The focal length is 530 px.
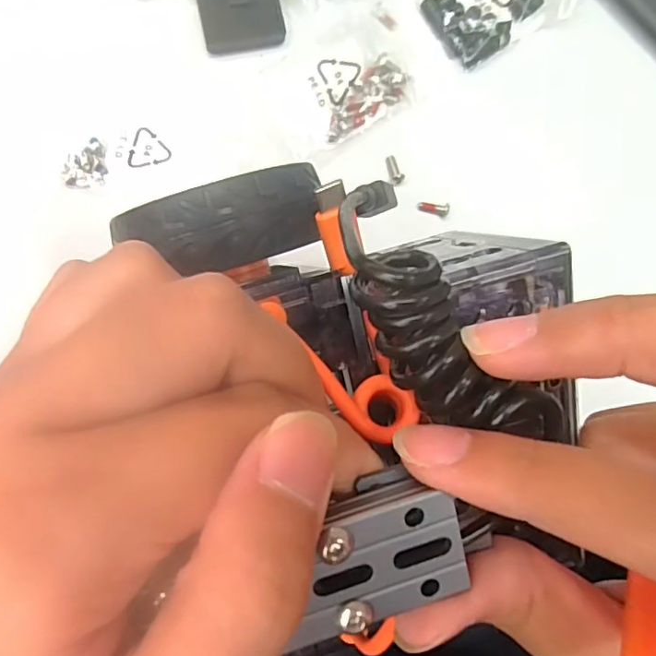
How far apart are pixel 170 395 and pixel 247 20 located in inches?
9.31

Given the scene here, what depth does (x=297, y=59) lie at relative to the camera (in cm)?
25.0

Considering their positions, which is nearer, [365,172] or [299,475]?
[299,475]

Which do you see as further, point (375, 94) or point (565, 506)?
point (375, 94)

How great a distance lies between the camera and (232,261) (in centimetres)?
14.1

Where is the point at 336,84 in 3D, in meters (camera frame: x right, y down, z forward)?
(0.001, -0.106, 0.253)

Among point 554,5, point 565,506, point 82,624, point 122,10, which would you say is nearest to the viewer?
point 82,624

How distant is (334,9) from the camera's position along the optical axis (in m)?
0.263

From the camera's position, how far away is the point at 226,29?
0.260 meters

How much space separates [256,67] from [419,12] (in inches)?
3.49

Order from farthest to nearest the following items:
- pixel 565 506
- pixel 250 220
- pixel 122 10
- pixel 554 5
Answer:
pixel 554 5 → pixel 122 10 → pixel 250 220 → pixel 565 506

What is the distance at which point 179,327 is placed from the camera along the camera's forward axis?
0.081 meters

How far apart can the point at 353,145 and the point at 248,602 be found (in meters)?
0.231

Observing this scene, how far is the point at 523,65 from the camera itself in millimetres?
289

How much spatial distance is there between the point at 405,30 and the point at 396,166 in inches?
2.64

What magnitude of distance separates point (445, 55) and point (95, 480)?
0.274 m

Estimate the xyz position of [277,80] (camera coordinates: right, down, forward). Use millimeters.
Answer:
(-25, -108, 248)

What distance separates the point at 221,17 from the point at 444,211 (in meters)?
0.137

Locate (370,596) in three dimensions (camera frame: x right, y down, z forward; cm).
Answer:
(0.8, 5.2, 9.9)

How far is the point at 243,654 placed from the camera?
67 mm

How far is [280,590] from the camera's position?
70mm

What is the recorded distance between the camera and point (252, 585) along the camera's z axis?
0.223 ft

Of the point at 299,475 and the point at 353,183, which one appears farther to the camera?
the point at 353,183
